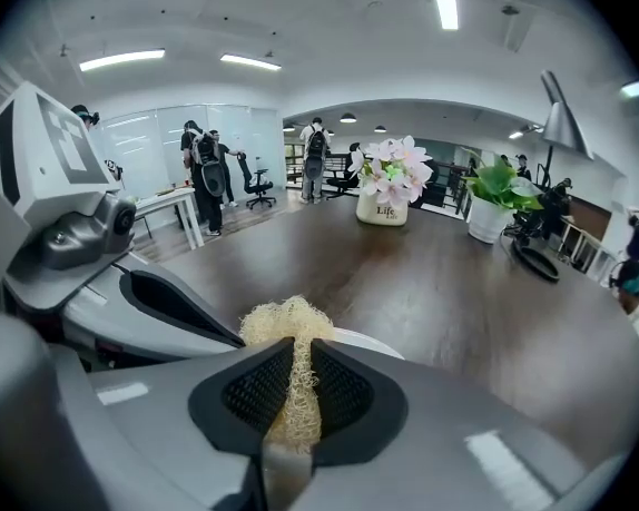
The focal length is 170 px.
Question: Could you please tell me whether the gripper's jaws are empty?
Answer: No, they aren't.

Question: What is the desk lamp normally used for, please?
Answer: Lighting up a desk

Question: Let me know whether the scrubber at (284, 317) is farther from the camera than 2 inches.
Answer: yep

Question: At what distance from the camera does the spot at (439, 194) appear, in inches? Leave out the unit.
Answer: 123.8

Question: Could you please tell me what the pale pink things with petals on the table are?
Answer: They are flowers in a pot.

